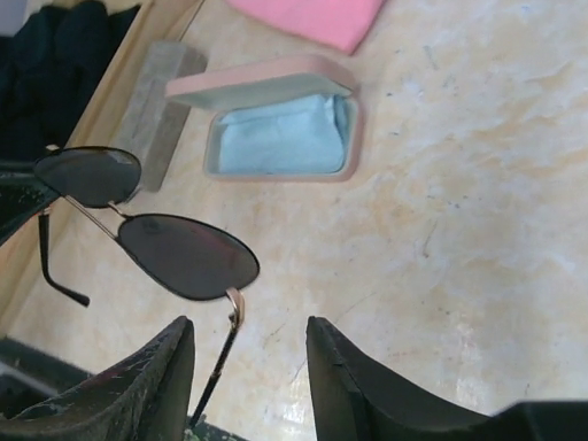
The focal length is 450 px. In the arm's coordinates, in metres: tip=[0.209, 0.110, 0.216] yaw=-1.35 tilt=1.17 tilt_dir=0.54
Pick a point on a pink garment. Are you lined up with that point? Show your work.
Pink garment: at (334, 15)
Going straight down, the gripper lands at: (429, 338)
Gap right in the image ~ -0.052 m
Gap up in the image ~ 0.267 m
Image right, in the arm's axes = (cos(yaw), sin(yaw)) = (cos(-1.35), sin(-1.35)) = (0.219, -0.976)
Image up, in the arm's axes = (-sin(yaw), cos(yaw)) = (0.976, 0.219)
Move = gap right * image right + gap up * image up = -0.052 * (0.219, -0.976) + 0.267 * (0.976, 0.219) = (0.249, 0.109) m
Target = tip + move = (0.209, 0.110) + (0.249, 0.109) = (0.458, 0.219) m
Distance to move = sqrt(0.249**2 + 0.109**2) = 0.272 m
Lined up (within 0.02 m)? 0.272 >= 0.02, so no
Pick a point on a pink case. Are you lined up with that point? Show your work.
Pink case: at (280, 80)
Going straight down, the gripper lands at: (429, 338)
Gap right in the image ~ -0.073 m
Gap up in the image ~ 0.186 m
Image right, in the arm's axes = (cos(yaw), sin(yaw)) = (cos(-1.35), sin(-1.35)) = (0.219, -0.976)
Image up, in the arm's axes = (-sin(yaw), cos(yaw)) = (0.976, 0.219)
Move = gap right * image right + gap up * image up = -0.073 * (0.219, -0.976) + 0.186 * (0.976, 0.219) = (0.166, 0.112) m
Target = tip + move = (0.209, 0.110) + (0.166, 0.112) = (0.375, 0.222) m
Distance to move = sqrt(0.166**2 + 0.112**2) = 0.200 m
Lined up (within 0.02 m)? 0.200 >= 0.02, so no
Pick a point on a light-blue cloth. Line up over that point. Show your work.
Light-blue cloth: at (291, 138)
Going straight down, the gripper lands at: (429, 338)
Gap right in the image ~ -0.105 m
Gap up in the image ~ 0.176 m
Image right, in the arm's axes = (cos(yaw), sin(yaw)) = (cos(-1.35), sin(-1.35)) = (0.219, -0.976)
Image up, in the arm's axes = (-sin(yaw), cos(yaw)) = (0.976, 0.219)
Move = gap right * image right + gap up * image up = -0.105 * (0.219, -0.976) + 0.176 * (0.976, 0.219) = (0.149, 0.141) m
Target = tip + move = (0.209, 0.110) + (0.149, 0.141) = (0.358, 0.251) m
Distance to move = sqrt(0.149**2 + 0.141**2) = 0.205 m
Lined up before the move (within 0.02 m)? 0.205 >= 0.02, so no
